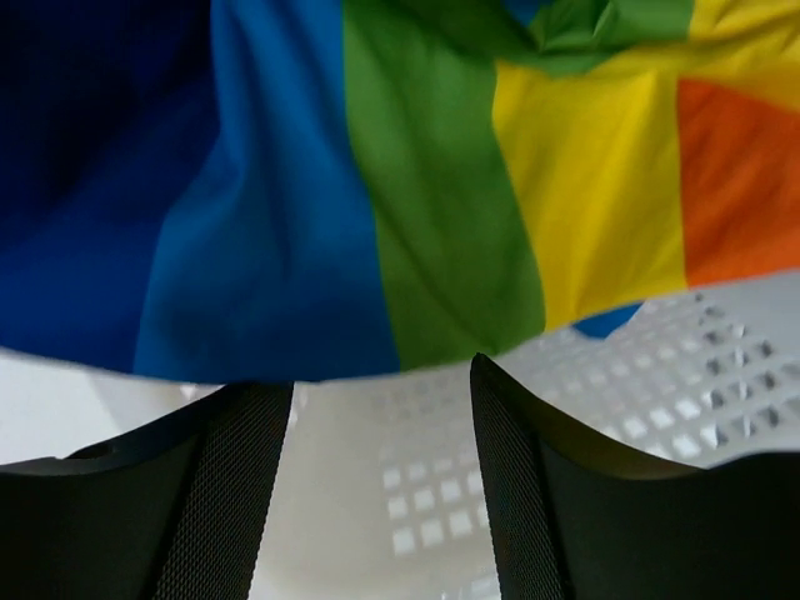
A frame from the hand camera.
Advance the TCP 0.77 inches along its approach direction: would it remain short of the point at (414, 188)? (Y/N)
Y
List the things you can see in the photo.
A multicoloured striped cloth, a white container with square holes, and two black gripper fingers are in view.
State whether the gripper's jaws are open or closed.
The jaws are open, with a wide gap between them.
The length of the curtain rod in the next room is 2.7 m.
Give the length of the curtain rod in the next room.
2.7 m
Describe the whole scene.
A cloth with blue, green, yellow and orange stripes hangs across the top of the view, close to the camera. Behind and below it is a white, basket-like surface with rows of square holes. Two dark, textured gripper fingers reach in from the lower left and lower right.
